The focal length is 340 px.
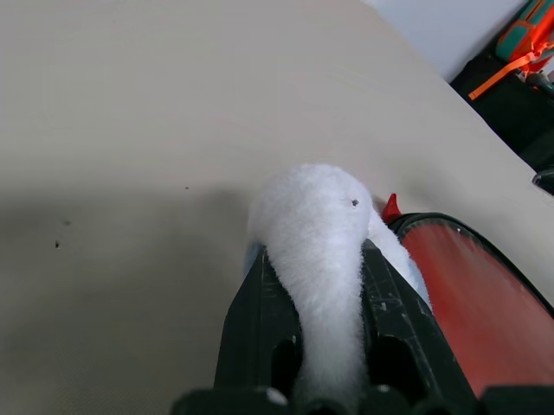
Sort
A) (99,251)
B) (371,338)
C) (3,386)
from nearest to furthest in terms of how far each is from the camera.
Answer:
(371,338)
(3,386)
(99,251)

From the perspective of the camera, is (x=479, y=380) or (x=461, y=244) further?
(x=461, y=244)

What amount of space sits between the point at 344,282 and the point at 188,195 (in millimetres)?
110

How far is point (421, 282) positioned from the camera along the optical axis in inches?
3.74

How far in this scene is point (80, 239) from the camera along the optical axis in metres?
0.121

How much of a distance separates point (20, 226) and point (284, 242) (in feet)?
0.321

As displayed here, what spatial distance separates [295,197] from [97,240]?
86mm

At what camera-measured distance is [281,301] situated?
65mm

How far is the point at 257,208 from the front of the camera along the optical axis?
8.4 cm

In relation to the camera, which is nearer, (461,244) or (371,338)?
(371,338)

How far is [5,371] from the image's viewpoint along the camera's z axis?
0.300 feet

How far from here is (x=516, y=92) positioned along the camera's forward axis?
3.196 feet

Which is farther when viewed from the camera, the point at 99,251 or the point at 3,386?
the point at 99,251

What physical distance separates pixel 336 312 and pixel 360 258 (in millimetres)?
15

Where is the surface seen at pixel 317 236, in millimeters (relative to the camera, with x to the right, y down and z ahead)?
(8, 6, 70)

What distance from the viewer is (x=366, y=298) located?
0.065 meters

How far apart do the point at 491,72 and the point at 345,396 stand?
123.3 cm

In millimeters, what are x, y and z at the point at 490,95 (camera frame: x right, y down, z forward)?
(653, -347, 1028)

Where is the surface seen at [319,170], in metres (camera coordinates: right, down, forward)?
(0.011, -0.009, 0.084)

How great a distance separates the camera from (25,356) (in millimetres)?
95

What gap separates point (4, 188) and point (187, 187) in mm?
69

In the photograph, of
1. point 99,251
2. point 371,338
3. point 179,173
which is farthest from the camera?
point 179,173

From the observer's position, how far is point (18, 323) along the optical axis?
0.324 feet
